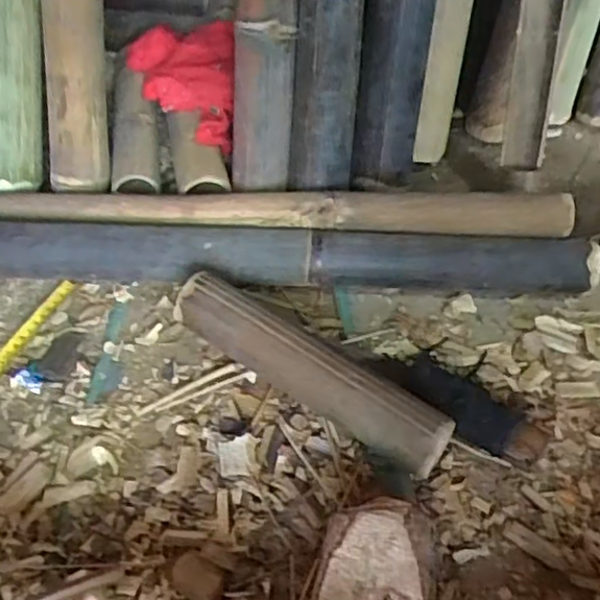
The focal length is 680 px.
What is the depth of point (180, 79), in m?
0.774
